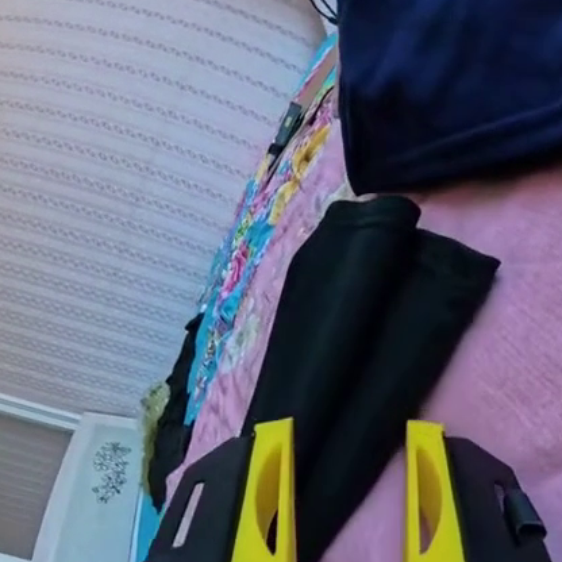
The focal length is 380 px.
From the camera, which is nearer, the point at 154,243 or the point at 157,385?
the point at 157,385

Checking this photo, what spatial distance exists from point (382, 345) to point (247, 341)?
1.225 feet

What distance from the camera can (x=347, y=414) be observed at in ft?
0.613

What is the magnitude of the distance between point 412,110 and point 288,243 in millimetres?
319

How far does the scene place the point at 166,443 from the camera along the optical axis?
1.128 m

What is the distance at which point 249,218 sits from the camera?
1.202 m

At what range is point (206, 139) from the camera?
1.744 metres

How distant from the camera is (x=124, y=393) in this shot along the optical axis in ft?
7.059

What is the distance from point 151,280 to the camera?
1949mm

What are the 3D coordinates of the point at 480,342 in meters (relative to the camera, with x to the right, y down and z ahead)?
(0.083, 0.022, 0.145)

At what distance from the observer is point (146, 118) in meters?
1.670

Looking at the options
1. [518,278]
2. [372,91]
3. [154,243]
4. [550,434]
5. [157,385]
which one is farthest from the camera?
[154,243]

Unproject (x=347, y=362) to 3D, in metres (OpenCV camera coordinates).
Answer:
(0.034, 0.041, 0.189)

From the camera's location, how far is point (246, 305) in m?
0.619

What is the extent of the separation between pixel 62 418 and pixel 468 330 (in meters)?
2.508

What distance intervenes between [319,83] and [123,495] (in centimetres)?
193.6

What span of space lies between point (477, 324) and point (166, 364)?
2161mm

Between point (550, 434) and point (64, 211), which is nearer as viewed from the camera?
point (550, 434)

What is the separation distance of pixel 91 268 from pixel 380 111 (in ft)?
6.233

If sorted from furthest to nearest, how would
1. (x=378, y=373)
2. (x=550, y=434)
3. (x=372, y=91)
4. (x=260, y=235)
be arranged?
(x=260, y=235) > (x=372, y=91) > (x=378, y=373) > (x=550, y=434)

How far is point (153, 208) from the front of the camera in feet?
5.989

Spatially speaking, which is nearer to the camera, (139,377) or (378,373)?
(378,373)

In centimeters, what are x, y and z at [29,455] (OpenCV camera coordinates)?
(-169.9, 95.6, 204.2)
